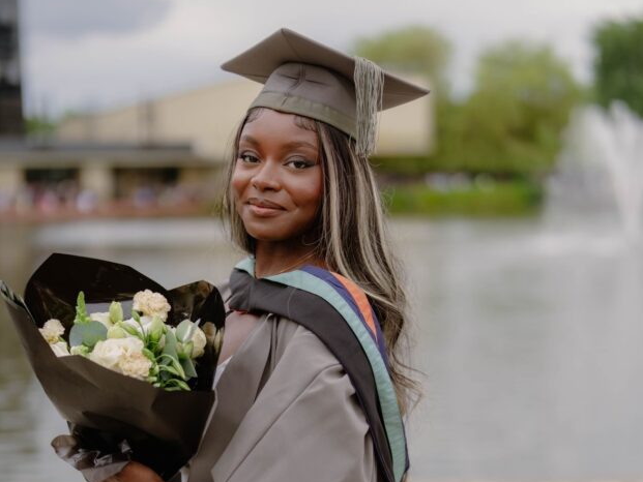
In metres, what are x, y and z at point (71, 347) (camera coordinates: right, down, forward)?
(-0.47, 0.20, 1.84)

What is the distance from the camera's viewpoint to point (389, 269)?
6.95ft

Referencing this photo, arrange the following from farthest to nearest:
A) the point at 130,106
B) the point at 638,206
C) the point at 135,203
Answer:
the point at 130,106 > the point at 135,203 > the point at 638,206

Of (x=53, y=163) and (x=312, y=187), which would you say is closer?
(x=312, y=187)

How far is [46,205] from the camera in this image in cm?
4190

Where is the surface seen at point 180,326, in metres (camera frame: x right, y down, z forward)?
(-0.26, 0.16, 1.83)

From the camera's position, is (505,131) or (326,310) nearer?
(326,310)

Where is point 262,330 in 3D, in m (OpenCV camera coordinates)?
(-0.11, 0.17, 1.91)

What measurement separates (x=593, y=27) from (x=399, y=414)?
58.6 m

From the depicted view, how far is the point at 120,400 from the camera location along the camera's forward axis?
1720 millimetres

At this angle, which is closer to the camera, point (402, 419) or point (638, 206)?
point (402, 419)

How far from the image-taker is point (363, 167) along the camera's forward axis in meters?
2.06

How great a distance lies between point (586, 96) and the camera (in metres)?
53.8

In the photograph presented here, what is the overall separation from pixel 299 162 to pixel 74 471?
4.62 m

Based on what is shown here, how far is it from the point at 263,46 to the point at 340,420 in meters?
0.82

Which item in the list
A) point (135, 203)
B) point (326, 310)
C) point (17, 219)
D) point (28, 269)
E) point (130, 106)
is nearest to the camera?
point (326, 310)

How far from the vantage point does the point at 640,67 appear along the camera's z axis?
54.9m

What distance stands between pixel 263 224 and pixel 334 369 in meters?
0.38

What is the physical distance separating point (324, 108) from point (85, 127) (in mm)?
56034

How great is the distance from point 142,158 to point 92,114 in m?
7.74

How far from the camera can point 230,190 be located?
2258 mm

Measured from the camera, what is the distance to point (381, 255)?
6.92 ft

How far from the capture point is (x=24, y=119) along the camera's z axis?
52.0m
